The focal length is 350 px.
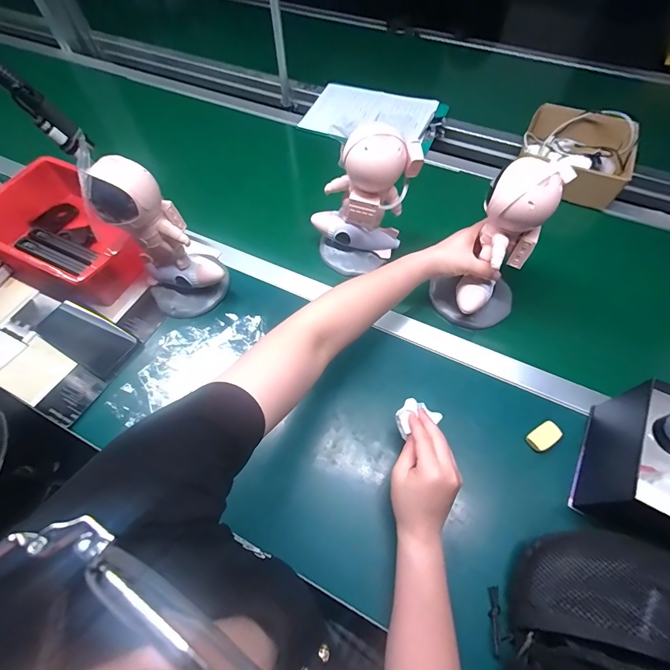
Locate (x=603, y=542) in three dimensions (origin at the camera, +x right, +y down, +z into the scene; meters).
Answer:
(0.283, 0.219, 0.369)

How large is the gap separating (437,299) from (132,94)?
104.5cm

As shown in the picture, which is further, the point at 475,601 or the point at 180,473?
the point at 475,601

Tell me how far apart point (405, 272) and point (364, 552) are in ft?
1.17

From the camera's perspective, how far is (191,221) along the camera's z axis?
120.5 centimetres

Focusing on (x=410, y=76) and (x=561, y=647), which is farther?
(x=410, y=76)

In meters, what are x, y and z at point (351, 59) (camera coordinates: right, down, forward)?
(0.048, -0.815, 1.036)

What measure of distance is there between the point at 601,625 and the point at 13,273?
0.94 meters

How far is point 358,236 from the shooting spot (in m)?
0.60

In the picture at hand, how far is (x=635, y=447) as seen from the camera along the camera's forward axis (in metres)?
0.37

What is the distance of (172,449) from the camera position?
0.27 meters

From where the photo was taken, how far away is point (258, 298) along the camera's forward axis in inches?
23.18

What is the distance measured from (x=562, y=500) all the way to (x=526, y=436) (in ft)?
0.27

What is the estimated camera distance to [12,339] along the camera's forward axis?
56.0 centimetres

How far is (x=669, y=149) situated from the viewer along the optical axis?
98.7 cm

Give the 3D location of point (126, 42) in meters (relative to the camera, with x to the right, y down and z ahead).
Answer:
(-0.618, -0.866, 1.039)

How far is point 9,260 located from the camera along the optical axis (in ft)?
2.04

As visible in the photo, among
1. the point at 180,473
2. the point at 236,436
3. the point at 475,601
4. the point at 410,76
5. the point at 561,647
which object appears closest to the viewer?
the point at 180,473

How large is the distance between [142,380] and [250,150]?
90.0 cm

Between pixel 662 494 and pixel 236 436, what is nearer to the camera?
pixel 236 436

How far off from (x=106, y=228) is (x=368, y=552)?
28.70 inches

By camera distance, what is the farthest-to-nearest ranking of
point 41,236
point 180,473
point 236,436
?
point 41,236 > point 236,436 > point 180,473

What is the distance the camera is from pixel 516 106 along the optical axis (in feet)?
3.79
